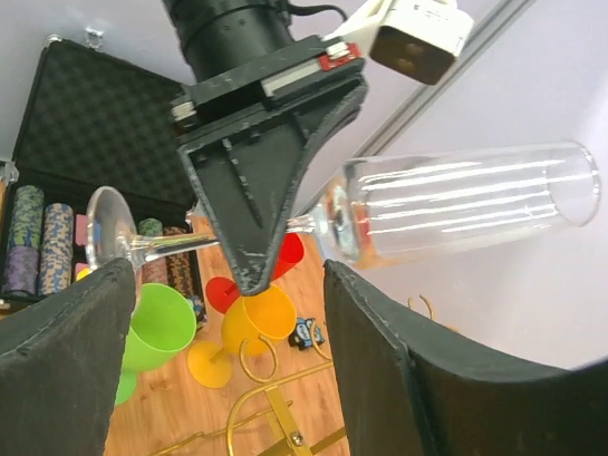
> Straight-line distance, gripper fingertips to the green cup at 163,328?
Around 44.8 cm.
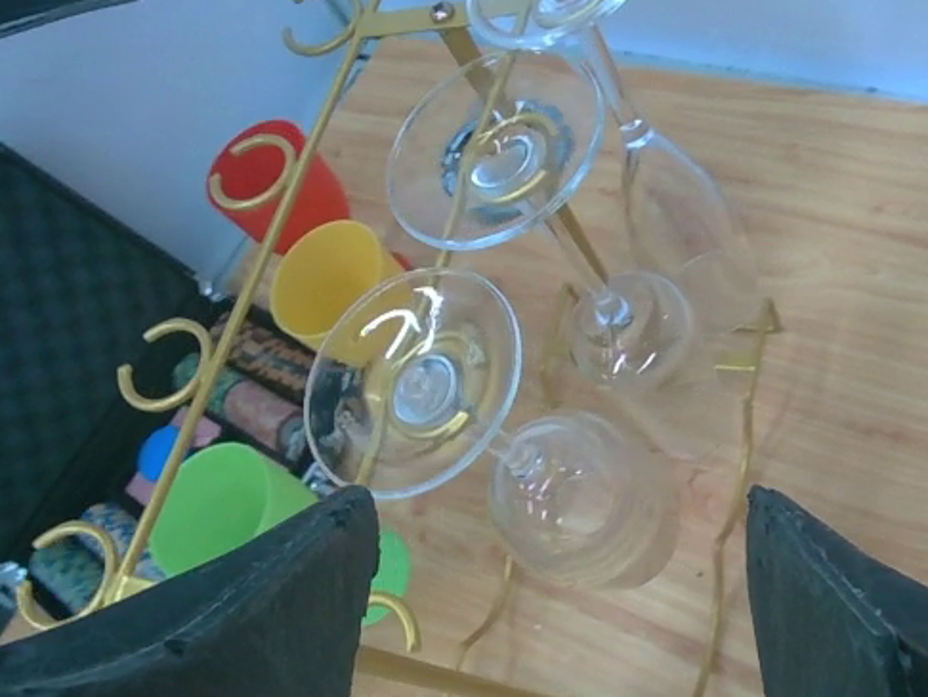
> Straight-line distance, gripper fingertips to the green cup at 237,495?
Around 42.1 cm.
